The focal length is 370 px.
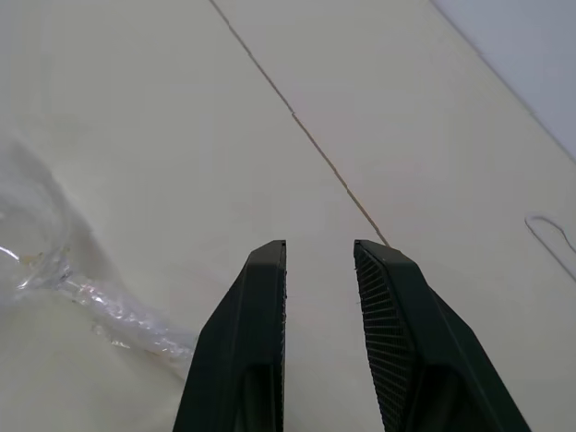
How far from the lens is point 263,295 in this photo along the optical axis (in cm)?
7.1

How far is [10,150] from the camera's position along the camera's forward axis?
19.6cm

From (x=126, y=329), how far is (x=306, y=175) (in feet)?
0.551

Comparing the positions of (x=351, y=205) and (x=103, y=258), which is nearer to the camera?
(x=103, y=258)

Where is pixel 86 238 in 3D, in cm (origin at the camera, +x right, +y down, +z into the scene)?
(-10.7, 1.2, 19.0)

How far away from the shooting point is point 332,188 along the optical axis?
11.47 inches

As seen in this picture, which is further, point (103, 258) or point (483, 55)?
point (483, 55)

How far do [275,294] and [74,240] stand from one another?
0.159m

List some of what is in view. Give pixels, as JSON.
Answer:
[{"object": "wine glass", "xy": [47, 246]}]

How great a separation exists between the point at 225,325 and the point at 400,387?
3.3 cm

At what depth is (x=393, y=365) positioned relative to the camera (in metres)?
0.067

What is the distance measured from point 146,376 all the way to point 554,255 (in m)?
0.407

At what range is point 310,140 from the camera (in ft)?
1.014

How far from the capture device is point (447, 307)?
2.71 inches

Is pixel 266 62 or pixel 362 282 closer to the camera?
pixel 362 282

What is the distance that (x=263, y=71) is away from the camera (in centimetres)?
32.5

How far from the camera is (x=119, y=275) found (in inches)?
7.39

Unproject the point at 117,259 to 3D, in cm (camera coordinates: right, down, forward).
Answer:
(-9.1, 2.4, 19.2)
